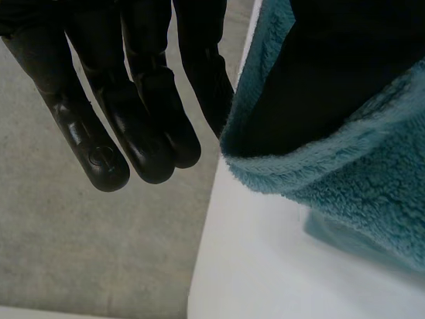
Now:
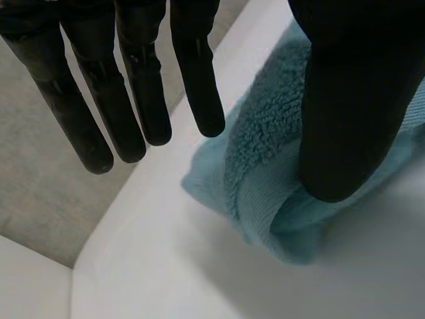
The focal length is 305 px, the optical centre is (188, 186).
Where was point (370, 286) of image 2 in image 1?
out of view
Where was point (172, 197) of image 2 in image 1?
[290, 243]
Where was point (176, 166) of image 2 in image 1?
[272, 199]
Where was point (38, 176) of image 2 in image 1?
[121, 247]
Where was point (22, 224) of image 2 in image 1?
[123, 298]
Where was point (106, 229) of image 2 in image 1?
[209, 279]
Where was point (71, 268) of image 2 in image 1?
out of view
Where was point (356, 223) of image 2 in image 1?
out of view
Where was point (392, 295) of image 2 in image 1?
out of view
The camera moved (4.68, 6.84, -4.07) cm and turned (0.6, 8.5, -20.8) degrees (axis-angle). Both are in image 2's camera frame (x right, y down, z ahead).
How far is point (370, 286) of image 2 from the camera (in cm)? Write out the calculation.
Same point in image 1: out of view, so can't triangulate
Depth ~ 12.2 cm
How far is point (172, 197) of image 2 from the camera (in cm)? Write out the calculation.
Same point in image 1: (290, 243)
Lens distortion: small
Corrected for the turn = (290, 243) rotated by (-0.6, -8.5, 20.8) degrees = (217, 268)
Shift in y = 268 - 197 = 71 px
Pixels from centre = 268 - 186 = 82 px
Depth = (focal length * move down - pixels from centre * move ahead) / shift = (305 * 6.84 - 82 * (-4.07)) / 71 = (2086.2 - (-333.74)) / 71 = 2419.94 / 71 = 34.1 cm
